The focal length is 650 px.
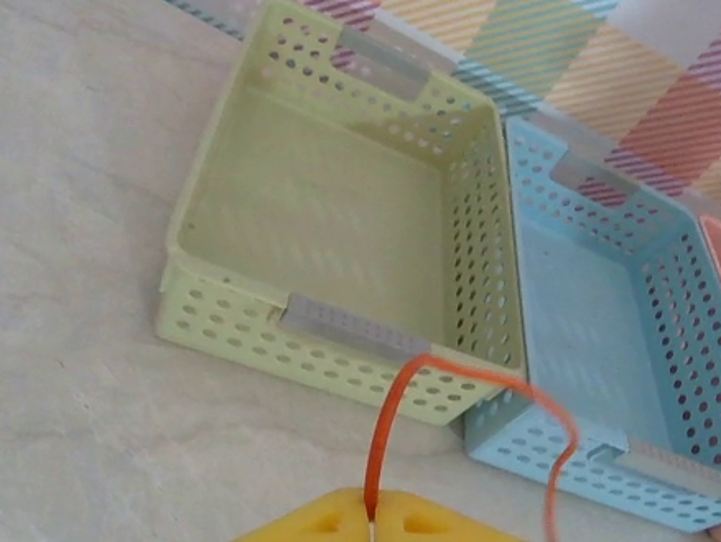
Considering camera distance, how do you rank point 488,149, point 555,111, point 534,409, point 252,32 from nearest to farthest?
point 534,409 < point 252,32 < point 488,149 < point 555,111

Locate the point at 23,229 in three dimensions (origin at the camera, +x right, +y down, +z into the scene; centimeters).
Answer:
(-19.4, -2.4, 37.2)

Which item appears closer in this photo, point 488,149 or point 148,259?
point 148,259

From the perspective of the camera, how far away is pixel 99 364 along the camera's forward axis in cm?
34.1

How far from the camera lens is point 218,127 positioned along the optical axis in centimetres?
38.6

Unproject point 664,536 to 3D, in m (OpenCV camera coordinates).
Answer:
(0.210, 0.184, 0.438)

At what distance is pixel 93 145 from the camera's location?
0.434m

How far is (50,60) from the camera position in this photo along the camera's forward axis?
467 millimetres

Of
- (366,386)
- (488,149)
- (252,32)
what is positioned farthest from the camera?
(488,149)

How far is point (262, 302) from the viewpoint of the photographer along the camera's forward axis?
1.045 ft

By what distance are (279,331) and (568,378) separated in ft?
0.844

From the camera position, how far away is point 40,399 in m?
0.317

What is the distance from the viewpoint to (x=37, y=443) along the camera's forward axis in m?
0.303

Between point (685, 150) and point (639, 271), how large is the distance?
0.123 meters

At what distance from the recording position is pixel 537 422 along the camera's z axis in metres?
0.358

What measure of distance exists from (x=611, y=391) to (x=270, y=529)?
480 millimetres

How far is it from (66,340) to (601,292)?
44.6cm

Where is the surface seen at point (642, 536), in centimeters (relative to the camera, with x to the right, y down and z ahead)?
(19.2, 18.0, 43.0)

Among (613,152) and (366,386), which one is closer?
(366,386)

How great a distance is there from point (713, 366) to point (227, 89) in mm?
410

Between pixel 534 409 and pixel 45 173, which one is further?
pixel 45 173

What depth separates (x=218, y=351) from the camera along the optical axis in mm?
368

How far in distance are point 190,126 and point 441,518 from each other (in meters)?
0.453
